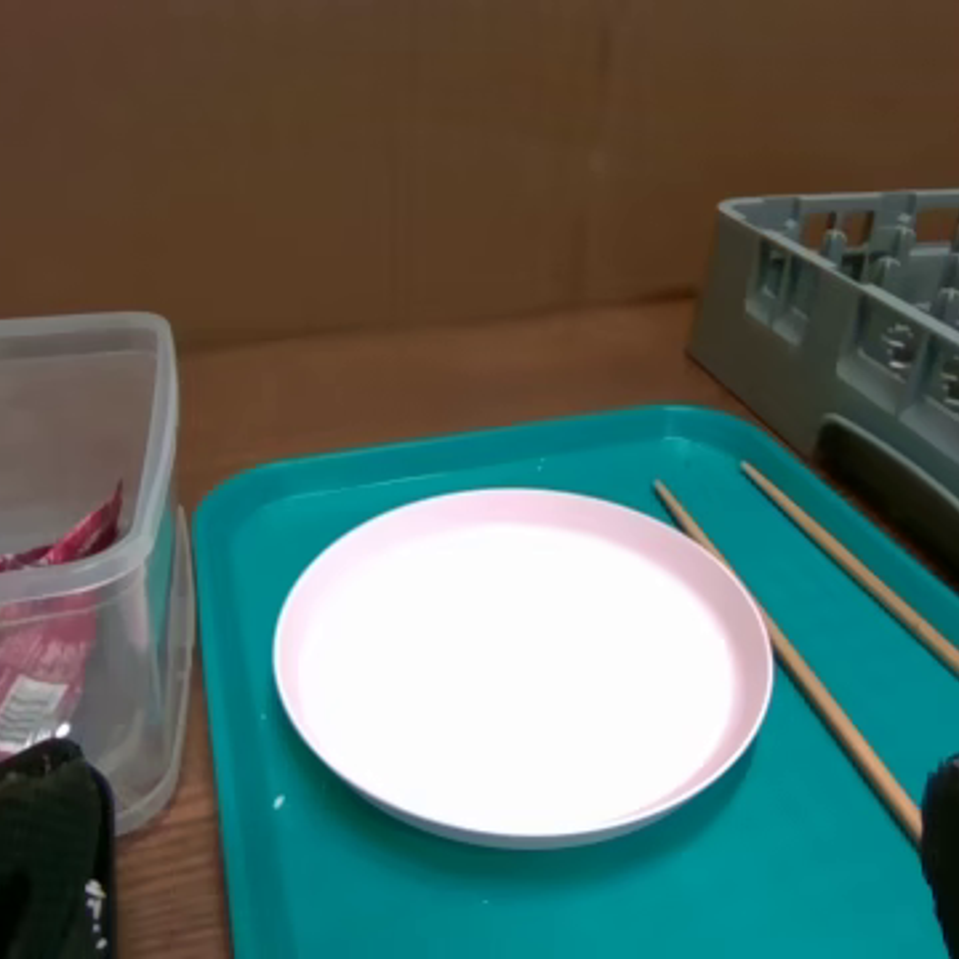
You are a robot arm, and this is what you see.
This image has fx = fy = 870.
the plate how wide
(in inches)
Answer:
7.2 inches
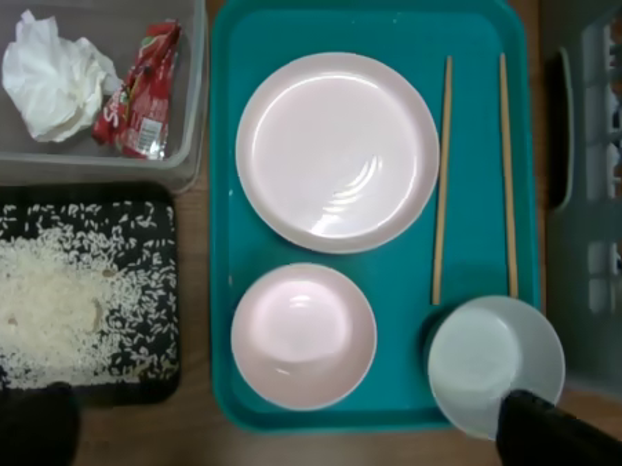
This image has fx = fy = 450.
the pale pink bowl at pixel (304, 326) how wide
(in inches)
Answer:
4.8 inches
